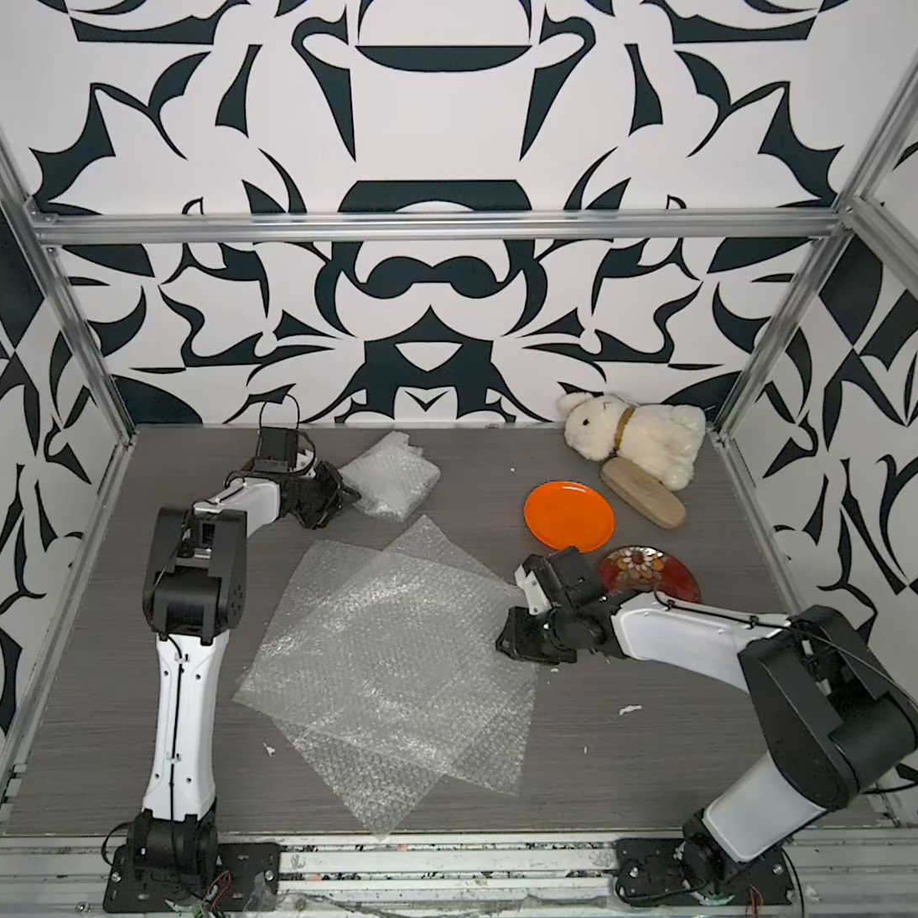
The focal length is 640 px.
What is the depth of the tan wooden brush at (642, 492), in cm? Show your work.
Physical span ~ 16.9 cm
Edges: (600, 463), (685, 520)
Apparent span = sqrt((685 - 600)**2 + (520 - 463)**2) = 102 px
Distance from the camera = focal length * physical span / apparent span = 640 * 16.9 / 102 = 106.0 cm
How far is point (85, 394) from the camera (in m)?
1.148
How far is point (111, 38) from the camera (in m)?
0.764
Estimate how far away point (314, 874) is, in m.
0.770
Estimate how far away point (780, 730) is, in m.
0.486
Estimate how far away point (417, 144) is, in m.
0.870
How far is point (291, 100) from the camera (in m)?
0.824
